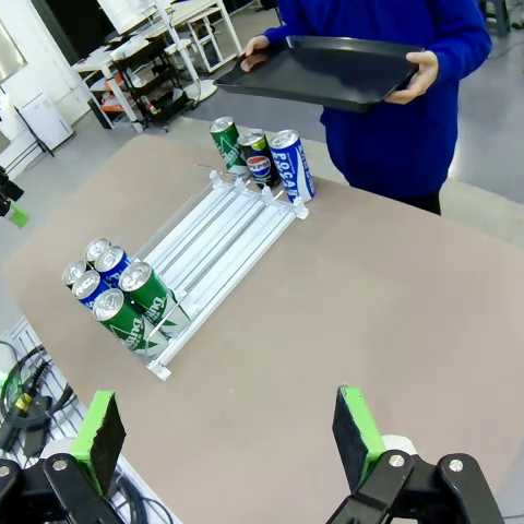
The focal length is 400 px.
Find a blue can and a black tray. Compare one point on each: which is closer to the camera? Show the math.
Blue can: at (88, 286), depth ≈ 55.8 cm
Black tray: at (365, 62), depth ≈ 61.9 cm
Depths: 55.8 < 61.9
Closer: blue can
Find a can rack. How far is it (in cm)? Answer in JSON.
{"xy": [225, 228], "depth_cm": 73.3}
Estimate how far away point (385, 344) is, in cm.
49.8
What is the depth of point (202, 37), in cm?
358.7
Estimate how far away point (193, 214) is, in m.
0.792
